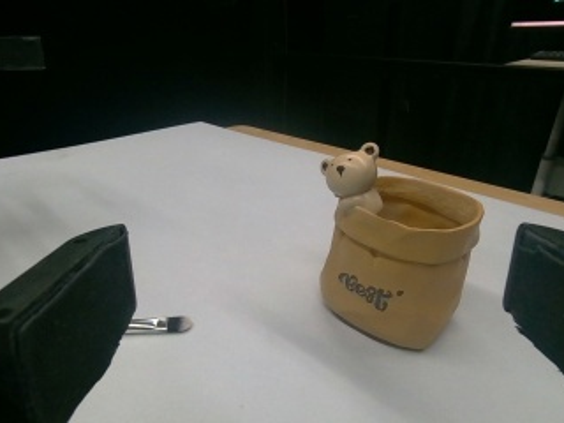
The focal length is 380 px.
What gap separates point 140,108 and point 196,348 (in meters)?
1.06

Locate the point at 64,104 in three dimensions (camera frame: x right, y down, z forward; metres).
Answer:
(-0.546, -0.268, 0.956)

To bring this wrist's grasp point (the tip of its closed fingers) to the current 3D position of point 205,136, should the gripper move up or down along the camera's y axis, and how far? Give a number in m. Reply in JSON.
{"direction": "up", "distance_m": 0.134}

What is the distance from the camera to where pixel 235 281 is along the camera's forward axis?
27.5 cm

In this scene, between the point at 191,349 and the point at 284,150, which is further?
the point at 284,150

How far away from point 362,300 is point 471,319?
0.265 feet

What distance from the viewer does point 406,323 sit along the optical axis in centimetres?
20.5

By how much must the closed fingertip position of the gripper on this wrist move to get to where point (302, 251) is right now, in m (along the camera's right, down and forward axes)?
(0.007, 0.024, 0.201)

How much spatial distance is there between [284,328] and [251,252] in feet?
0.30

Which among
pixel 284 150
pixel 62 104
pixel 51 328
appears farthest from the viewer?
pixel 62 104

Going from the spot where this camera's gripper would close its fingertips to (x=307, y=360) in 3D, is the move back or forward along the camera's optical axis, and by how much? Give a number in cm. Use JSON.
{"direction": "forward", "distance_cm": 9.6}

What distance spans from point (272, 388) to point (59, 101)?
3.276ft

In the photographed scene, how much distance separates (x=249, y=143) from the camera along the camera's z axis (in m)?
0.61

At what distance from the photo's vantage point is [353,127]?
5.407ft

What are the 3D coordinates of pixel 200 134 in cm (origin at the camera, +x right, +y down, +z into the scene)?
(-13.9, -13.0, 64.9)

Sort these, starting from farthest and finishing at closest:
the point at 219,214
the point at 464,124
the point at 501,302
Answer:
the point at 464,124, the point at 219,214, the point at 501,302

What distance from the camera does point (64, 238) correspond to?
32.6cm

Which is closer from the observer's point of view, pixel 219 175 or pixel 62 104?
pixel 219 175

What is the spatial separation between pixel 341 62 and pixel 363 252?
4.151 ft

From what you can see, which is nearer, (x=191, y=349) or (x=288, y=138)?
(x=191, y=349)

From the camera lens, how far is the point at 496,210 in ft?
1.28

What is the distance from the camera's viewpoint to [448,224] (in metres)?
0.23

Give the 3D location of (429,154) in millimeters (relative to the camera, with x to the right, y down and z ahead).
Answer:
(761, -296, 1974)

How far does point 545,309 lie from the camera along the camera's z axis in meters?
0.08

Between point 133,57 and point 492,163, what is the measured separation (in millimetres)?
1637

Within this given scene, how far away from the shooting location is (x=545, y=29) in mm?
1405

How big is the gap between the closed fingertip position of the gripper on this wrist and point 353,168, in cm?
9.6
